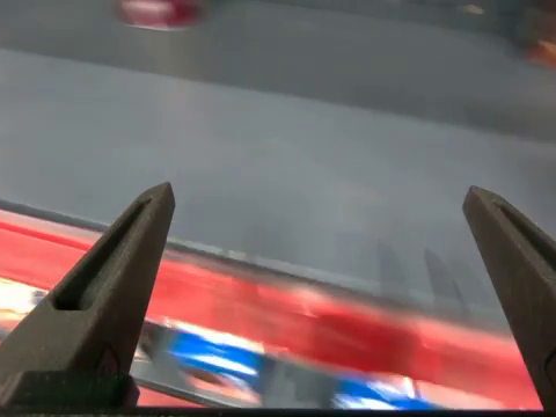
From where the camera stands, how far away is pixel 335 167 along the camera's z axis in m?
0.202

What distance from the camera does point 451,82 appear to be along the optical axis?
0.794ft

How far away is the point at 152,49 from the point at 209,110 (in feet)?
0.269

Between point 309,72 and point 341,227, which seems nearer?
point 341,227

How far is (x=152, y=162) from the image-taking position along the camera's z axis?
0.215 meters

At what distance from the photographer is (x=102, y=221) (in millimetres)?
197

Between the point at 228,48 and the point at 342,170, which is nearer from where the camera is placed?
the point at 342,170

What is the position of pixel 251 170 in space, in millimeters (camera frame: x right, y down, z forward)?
(-14, -20, 207)

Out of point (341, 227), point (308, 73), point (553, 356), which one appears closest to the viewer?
point (553, 356)

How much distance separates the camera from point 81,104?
0.244 meters

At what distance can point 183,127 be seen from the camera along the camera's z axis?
0.749 ft

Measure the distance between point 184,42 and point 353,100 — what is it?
13.5cm

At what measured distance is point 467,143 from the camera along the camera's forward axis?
0.691ft

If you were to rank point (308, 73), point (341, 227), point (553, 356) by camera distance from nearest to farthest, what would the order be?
point (553, 356)
point (341, 227)
point (308, 73)

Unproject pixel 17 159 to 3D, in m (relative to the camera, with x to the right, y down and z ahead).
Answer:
(-0.148, -0.028, 0.221)

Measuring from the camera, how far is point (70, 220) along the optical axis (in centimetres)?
20.2

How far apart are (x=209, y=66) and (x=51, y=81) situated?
0.343ft

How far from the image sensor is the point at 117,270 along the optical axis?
85 millimetres

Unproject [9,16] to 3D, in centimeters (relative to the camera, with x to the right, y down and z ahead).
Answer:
(-20.9, -15.0, 30.2)

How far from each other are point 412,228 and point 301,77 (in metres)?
0.127

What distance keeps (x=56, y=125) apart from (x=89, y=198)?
2.54 inches

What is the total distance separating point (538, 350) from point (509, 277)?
0.060 ft

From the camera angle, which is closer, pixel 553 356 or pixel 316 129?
pixel 553 356
